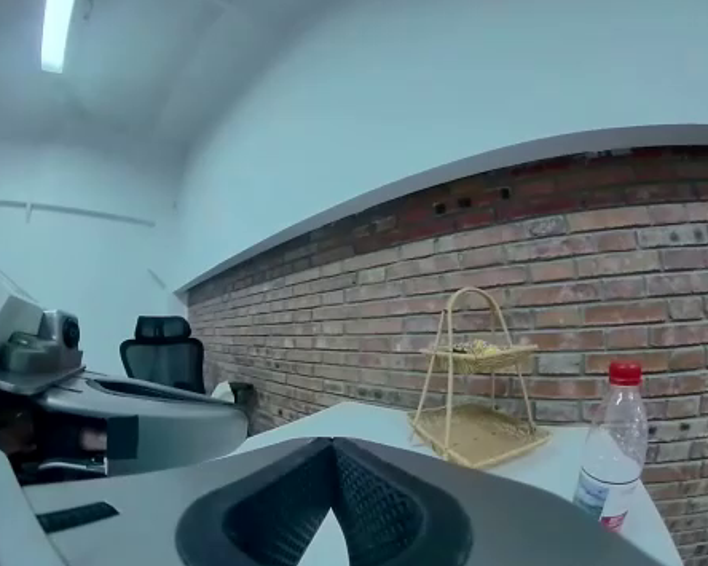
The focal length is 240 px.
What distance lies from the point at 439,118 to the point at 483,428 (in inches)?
31.48

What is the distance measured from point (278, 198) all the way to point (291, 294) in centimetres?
43.1

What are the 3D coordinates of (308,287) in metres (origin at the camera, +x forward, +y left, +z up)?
(1.023, 0.194, -0.018)

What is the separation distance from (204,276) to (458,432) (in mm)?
1744

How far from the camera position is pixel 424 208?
0.759 m

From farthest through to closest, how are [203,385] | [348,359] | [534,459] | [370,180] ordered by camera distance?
[203,385] > [348,359] > [370,180] > [534,459]

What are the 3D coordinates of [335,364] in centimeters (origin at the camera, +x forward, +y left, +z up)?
(88.2, 6.8, -30.9)

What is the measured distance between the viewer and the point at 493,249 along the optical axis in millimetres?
624

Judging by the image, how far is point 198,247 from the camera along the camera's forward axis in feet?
5.199

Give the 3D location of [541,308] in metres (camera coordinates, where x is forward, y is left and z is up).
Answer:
(0.531, -0.471, -0.048)

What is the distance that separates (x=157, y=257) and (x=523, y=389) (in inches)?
110.54

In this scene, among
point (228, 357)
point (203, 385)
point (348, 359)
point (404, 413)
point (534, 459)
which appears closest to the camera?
point (534, 459)

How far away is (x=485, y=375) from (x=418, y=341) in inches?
8.46

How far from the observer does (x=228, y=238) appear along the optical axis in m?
1.277

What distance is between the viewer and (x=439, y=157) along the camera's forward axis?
611 millimetres

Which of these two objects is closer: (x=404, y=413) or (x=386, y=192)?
(x=404, y=413)

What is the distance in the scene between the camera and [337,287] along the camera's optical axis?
3.048ft

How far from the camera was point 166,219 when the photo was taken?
2.100 meters

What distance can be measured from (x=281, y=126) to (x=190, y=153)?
1.874 m

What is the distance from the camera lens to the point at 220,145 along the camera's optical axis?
1606 mm

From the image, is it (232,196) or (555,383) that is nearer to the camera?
(555,383)

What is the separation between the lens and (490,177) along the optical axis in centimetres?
64.8

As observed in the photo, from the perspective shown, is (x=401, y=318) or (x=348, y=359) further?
(x=348, y=359)
